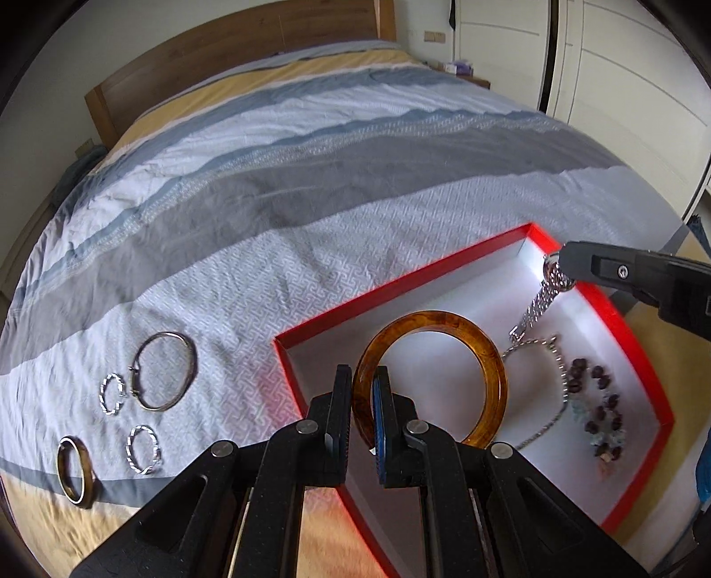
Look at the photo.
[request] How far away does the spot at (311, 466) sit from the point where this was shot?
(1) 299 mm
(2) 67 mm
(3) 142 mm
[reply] 2
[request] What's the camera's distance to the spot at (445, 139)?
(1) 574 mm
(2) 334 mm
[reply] 2
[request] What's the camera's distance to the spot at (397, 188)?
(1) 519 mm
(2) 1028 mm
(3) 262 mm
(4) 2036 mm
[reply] 3
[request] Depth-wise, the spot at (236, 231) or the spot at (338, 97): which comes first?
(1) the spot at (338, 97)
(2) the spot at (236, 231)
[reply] 2
